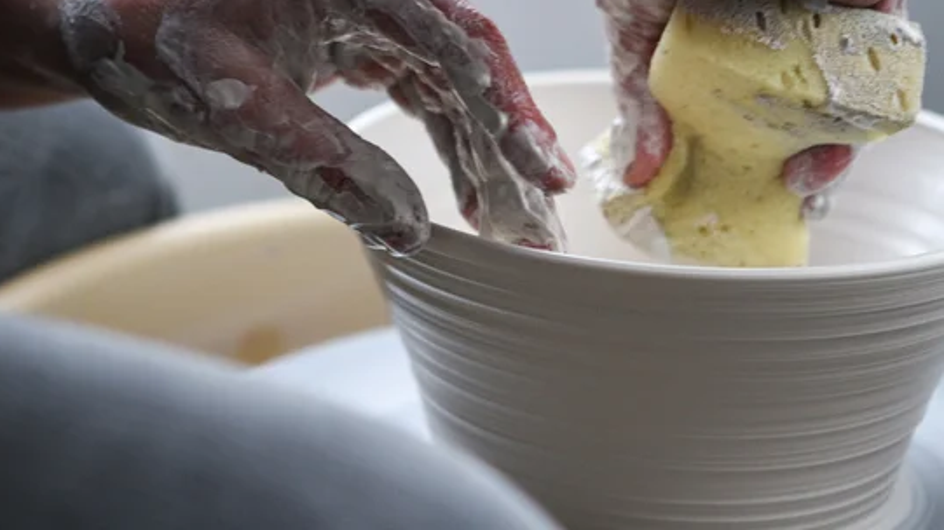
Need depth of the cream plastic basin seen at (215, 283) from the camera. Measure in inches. The distance from the camera to the cream plastic basin seen at (215, 283) comes out to 33.1 in.
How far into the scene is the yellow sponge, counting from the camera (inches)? From the lens, the yellow sponge is about 22.2 in away.
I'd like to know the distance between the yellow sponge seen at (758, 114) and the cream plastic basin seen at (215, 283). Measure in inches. Between the yellow sponge seen at (758, 114) and the cream plastic basin seen at (215, 283), the distance is 13.6 in.
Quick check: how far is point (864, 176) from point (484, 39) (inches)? Between point (864, 176) and point (484, 39), the distance is 8.3 in.
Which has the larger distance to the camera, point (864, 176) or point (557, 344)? Depth comparison of point (864, 176) and point (557, 344): the farther is point (864, 176).
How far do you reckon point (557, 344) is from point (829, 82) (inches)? A string stretched from point (557, 344) to point (829, 82) would measure 4.3 in.
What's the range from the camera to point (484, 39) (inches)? Measured from the camera, point (484, 39) is 21.0 in away.
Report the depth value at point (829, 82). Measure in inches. Measured from the camera, point (829, 82) is 21.6 in away.
